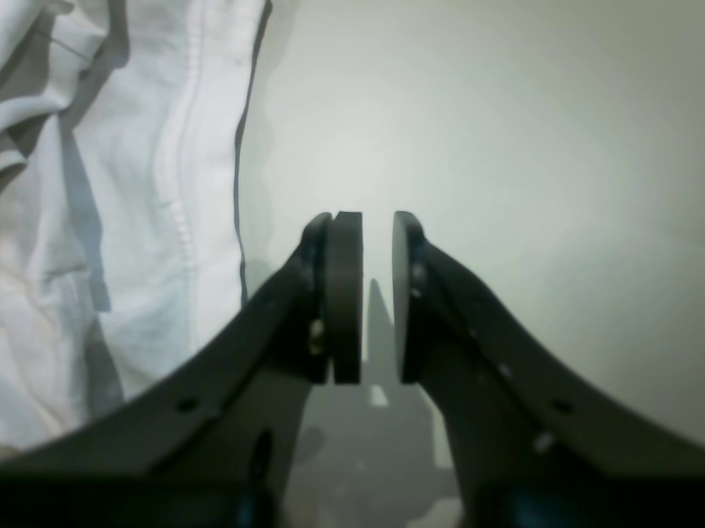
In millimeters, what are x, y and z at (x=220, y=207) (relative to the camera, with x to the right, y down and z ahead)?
(-52, -23, 170)

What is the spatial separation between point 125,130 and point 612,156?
21.0 centimetres

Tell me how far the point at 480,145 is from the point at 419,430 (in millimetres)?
130

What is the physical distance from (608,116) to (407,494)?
197mm

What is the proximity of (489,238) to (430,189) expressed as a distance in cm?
3.4

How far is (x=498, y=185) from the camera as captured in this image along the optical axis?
17.5cm

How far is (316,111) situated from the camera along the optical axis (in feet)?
0.56

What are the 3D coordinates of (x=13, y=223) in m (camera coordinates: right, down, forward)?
(-0.124, -0.015, 0.163)

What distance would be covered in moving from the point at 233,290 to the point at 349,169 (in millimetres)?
68

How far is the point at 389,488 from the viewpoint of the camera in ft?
0.57

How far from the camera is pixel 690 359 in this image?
0.18m

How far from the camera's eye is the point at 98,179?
0.546 ft

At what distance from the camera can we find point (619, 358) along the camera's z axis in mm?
178

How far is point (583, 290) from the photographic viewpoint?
0.18 m

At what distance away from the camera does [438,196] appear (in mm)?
174

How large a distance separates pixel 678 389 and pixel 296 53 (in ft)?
0.78

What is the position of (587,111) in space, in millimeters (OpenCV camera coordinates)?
(110, -72, 177)

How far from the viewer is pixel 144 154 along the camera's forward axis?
0.548 ft
